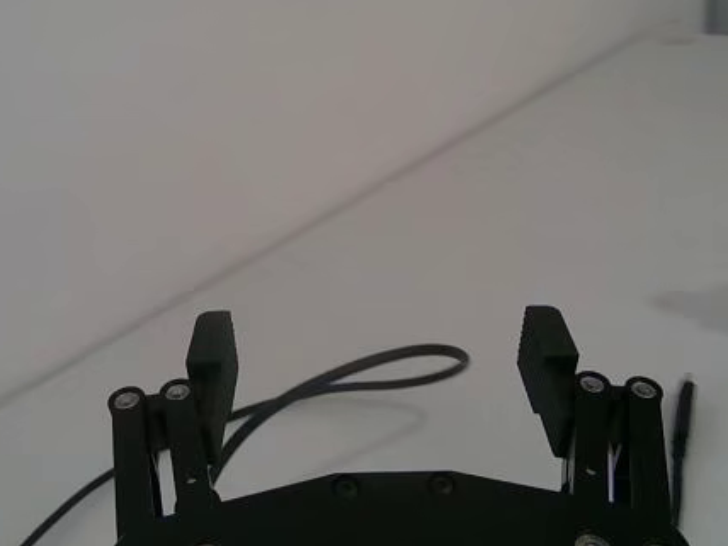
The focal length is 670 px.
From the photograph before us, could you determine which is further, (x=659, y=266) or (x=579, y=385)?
(x=659, y=266)

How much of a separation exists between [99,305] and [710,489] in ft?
1.213

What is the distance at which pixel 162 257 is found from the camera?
18.41 inches

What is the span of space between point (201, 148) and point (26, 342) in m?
0.171

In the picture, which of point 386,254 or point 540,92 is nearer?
point 386,254

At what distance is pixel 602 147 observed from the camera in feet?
1.757

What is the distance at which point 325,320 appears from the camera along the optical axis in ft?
1.453

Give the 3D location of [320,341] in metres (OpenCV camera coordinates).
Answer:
(-0.028, 0.043, 0.426)

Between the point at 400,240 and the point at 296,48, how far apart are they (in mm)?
160

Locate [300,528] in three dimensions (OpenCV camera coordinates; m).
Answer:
(-0.010, 0.040, 0.106)

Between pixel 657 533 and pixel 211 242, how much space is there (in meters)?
0.422

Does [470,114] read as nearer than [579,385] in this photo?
No

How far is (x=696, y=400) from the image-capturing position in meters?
0.309

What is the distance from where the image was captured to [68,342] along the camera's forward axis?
44.2 cm

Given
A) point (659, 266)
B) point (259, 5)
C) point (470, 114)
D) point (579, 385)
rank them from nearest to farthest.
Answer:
point (579, 385) → point (659, 266) → point (259, 5) → point (470, 114)

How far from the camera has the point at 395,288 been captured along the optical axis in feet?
1.481

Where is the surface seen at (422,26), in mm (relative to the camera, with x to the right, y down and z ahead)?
(49, -206, 557)

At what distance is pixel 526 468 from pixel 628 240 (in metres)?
0.186

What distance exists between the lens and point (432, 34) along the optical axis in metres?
0.567

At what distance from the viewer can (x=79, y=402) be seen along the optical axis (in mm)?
425

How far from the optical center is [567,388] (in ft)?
0.485

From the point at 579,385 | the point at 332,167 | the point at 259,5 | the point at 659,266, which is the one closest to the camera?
the point at 579,385

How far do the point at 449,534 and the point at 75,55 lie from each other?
377 mm
